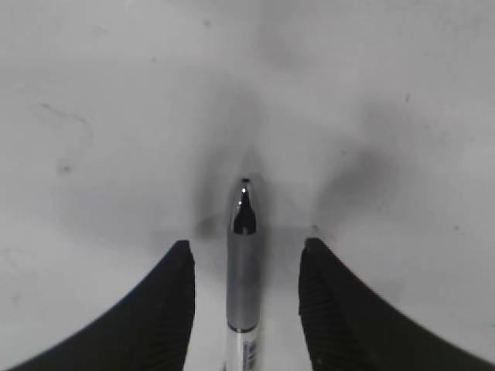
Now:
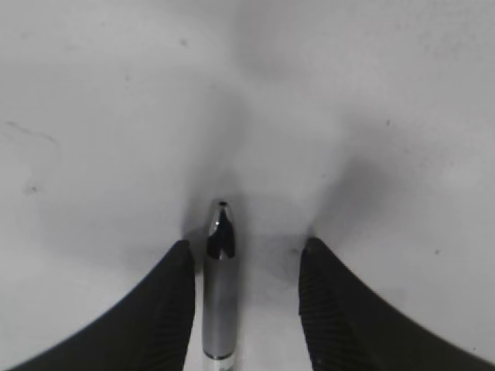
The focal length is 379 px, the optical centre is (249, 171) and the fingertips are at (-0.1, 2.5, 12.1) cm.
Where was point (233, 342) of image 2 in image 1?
[256, 316]
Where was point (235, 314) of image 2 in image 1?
[258, 289]
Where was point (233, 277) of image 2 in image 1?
[255, 252]
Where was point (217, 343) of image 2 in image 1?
[241, 316]
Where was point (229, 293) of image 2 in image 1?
[252, 268]
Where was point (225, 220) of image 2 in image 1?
[247, 198]
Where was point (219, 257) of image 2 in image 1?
[242, 233]
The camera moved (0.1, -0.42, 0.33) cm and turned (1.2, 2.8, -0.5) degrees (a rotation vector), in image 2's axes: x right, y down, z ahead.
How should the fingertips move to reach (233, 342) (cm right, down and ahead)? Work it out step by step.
In image 1: (256, 316)
Lens distortion: small
With the camera's turn undone = (256, 316) rotated by (-1.2, -2.8, 0.5) degrees = (236, 325)
Disparity in y = 325 - 342 = -17 px
Pixels from centre = 325 - 171 = 154 px
Depth = (focal length * move down - pixels from centre * move ahead) / disparity = (379 * (-0.42) - 154 * 0.33) / (-17) = (-159.18 - 50.82) / (-17) = -210 / (-17) = 12.4 cm
Right of the camera = (x - centre x) * depth / focal length = (233 - 249) * 12.4 / 379 = -0.5 cm
Down from the camera = (y - centre y) * depth / focal length = (342 - 171) * 12.4 / 379 = 5.6 cm
Offset = (right, down, depth) - fingertips = (-0.5, 5.6, 12.4) - (-0.1, 2.5, 12.1) = (-0.4, 3.1, 0.3) cm
Between the fingers? no
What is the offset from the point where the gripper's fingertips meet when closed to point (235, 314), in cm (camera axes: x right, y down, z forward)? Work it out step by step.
In image 1: (258, 289)
Lens distortion: small
With the camera's turn undone = (258, 289) rotated by (-1.2, -2.8, 0.5) degrees = (238, 298)
Disparity in y = 298 - 314 = -16 px
Pixels from centre = 298 - 171 = 127 px
Depth = (focal length * move down - pixels from centre * move ahead) / disparity = (379 * (-0.42) - 127 * 0.33) / (-16) = (-159.18 - 41.91) / (-16) = -201.09 / (-16) = 12.6 cm
Right of the camera = (x - centre x) * depth / focal length = (235 - 249) * 12.6 / 379 = -0.5 cm
Down from the camera = (y - centre y) * depth / focal length = (314 - 171) * 12.6 / 379 = 4.8 cm
Offset = (right, down, depth) - fingertips = (-0.5, 4.8, 12.6) - (-0.1, 2.5, 12.1) = (-0.4, 2.3, 0.5) cm
Between the fingers? no
